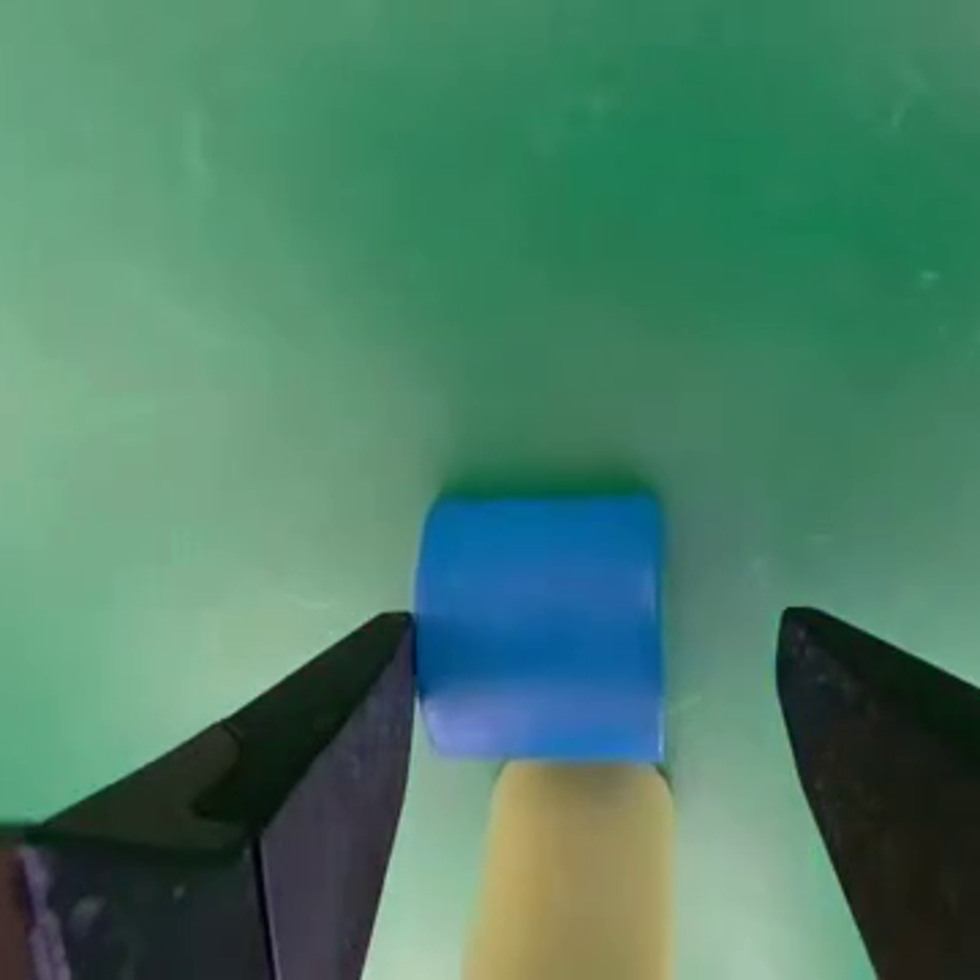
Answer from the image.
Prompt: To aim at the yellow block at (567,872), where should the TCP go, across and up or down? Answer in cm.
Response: Shift it 0.2 centimetres left and 3.3 centimetres down.

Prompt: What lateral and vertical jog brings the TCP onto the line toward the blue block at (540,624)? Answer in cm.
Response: That's 0.7 centimetres left and 0.4 centimetres up.

